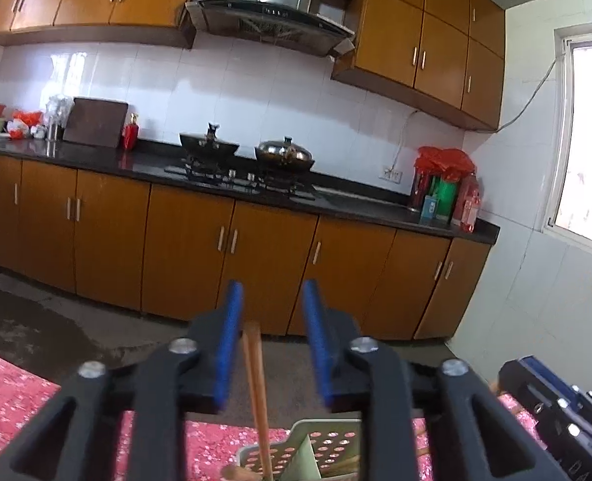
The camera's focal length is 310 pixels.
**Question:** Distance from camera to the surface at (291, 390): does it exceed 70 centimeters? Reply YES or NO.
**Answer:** YES

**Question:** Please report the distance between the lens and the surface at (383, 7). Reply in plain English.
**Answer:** Along the camera's viewing axis, the surface at (383, 7) is 127 centimeters out.

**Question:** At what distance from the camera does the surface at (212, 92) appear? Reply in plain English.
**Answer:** The depth of the surface at (212, 92) is 162 centimeters.

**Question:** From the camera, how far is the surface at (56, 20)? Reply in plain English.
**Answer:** The camera depth at the surface at (56, 20) is 95 centimeters.

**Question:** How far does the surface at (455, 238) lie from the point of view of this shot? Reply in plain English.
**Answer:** The surface at (455, 238) has a depth from the camera of 156 centimeters.

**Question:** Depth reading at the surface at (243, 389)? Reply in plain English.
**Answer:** The photo places the surface at (243, 389) at a depth of 119 centimeters.

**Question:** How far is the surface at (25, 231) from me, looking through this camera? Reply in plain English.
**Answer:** The depth of the surface at (25, 231) is 112 centimeters.

